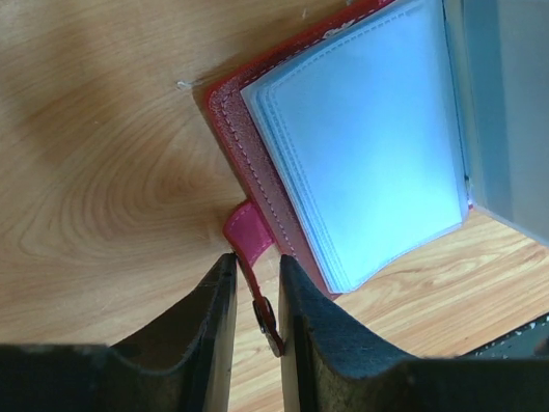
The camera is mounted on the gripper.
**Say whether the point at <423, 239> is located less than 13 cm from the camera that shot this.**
no

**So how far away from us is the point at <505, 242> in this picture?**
roughly 22.5 cm

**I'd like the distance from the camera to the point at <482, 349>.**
roughly 26.9 cm

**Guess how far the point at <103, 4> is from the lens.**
roughly 10.7 cm

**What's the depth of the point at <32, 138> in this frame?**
roughly 11.5 cm

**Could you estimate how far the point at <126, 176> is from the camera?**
roughly 13.0 cm

